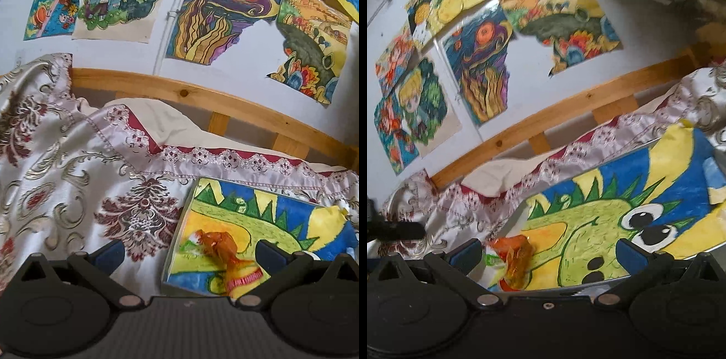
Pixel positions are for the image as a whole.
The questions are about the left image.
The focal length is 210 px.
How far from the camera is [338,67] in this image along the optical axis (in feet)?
1.405

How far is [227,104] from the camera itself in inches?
19.33

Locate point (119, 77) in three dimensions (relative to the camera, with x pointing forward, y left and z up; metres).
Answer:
(0.476, 0.161, 0.270)

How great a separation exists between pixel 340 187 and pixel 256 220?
1.009 feet

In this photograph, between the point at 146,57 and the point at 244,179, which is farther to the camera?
the point at 146,57

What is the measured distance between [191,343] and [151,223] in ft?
0.931

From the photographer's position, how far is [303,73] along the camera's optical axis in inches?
18.56

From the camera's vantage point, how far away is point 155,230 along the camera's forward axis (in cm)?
30.7

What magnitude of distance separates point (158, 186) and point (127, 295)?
34.5 cm

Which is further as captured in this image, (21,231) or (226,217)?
(226,217)

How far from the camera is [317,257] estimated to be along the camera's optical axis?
292mm

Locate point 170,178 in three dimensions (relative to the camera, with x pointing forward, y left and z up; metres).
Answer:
(0.434, 0.020, 0.001)

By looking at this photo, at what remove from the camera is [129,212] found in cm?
33.2

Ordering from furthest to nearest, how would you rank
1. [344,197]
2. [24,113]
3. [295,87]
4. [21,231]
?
[295,87]
[344,197]
[24,113]
[21,231]

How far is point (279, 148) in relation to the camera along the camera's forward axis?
52.9 centimetres

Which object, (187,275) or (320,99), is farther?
(320,99)

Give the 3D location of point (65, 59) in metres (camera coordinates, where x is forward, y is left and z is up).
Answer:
(0.403, 0.296, 0.312)

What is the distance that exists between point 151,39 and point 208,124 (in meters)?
0.296

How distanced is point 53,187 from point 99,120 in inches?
6.33

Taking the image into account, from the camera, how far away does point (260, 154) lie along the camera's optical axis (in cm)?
45.3

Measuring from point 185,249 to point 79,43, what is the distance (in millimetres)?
640

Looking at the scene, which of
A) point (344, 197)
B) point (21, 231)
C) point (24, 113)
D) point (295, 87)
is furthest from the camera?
point (295, 87)

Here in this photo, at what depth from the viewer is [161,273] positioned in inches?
9.71
